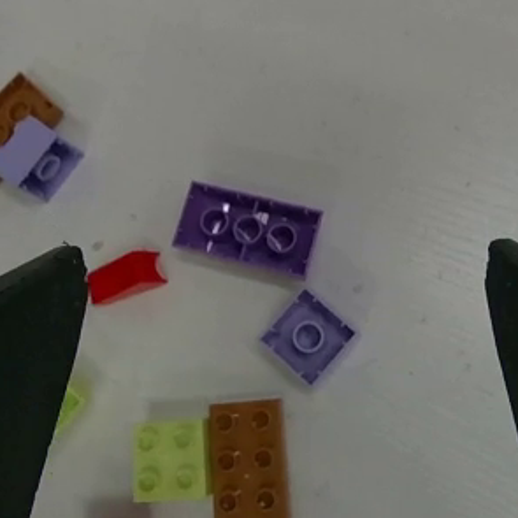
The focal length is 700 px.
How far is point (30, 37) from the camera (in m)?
0.384
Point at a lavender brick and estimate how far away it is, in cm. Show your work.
Pixel: (308, 338)
Edge pixels: (284, 365), (330, 312)
Apparent size = √((330 - 284)² + (365 - 312)²) = 70 px
Real size ≈ 3.0 cm
Distance from the camera = focal length · real size / apparent size = 700 · 3.0 / 70 = 30.0 cm
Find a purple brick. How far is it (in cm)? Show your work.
Pixel: (244, 229)
Edge pixels: (182, 212), (313, 245)
Apparent size = √((313 - 182)² + (245 - 212)²) = 135 px
Real size ≈ 6.4 cm
Distance from the camera = focal length · real size / apparent size = 700 · 6.4 / 135 = 33.2 cm
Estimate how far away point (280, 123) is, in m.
0.350
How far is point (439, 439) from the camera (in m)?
0.299
